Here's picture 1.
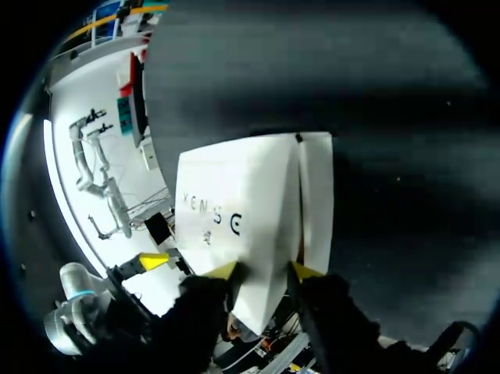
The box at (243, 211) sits 117 millimeters from the camera.
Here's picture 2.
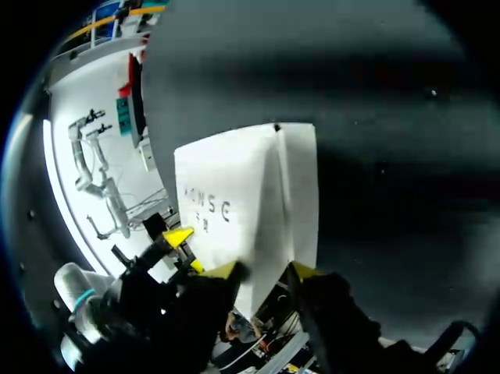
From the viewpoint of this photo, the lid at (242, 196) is 108 millimeters away.
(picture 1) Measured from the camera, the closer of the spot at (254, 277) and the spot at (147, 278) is the spot at (254, 277).
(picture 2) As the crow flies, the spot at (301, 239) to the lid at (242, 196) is 53 millimeters.
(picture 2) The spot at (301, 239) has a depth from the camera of 116 millimeters.
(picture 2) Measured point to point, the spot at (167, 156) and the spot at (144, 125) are 880 millimeters apart.
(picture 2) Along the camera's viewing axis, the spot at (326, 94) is 85 millimeters out.
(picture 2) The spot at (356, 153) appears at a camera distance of 90 millimeters.
